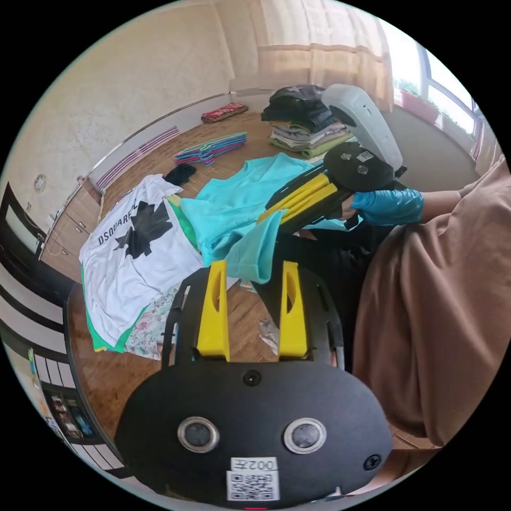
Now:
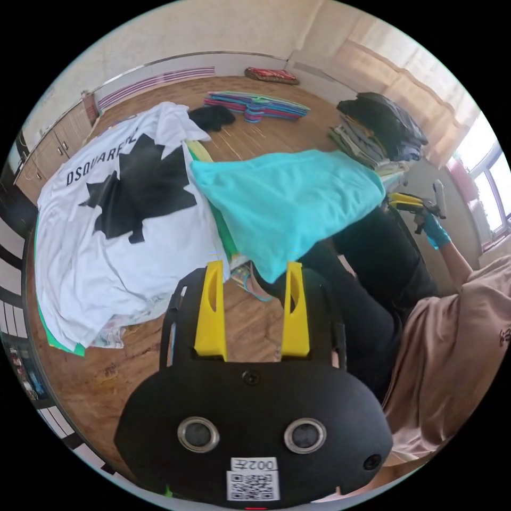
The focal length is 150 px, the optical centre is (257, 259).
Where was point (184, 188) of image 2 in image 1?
[167, 220]
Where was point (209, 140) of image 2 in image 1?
[182, 190]
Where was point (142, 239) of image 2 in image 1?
[150, 251]
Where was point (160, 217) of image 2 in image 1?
[158, 238]
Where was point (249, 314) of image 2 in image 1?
[264, 313]
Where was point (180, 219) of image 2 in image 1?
[167, 235]
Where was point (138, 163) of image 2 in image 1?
[142, 218]
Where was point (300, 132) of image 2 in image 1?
[245, 154]
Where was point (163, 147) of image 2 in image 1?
[153, 205]
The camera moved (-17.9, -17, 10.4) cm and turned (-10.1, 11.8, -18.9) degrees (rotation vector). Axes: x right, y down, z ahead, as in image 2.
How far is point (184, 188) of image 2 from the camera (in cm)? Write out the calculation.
Match in image 1: (167, 220)
Lens distortion: too large to triangulate
Estimated depth ≈ 22.9 cm
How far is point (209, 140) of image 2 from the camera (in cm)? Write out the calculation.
Match in image 1: (182, 190)
Lens distortion: too large to triangulate
Estimated depth ≈ 38.1 cm
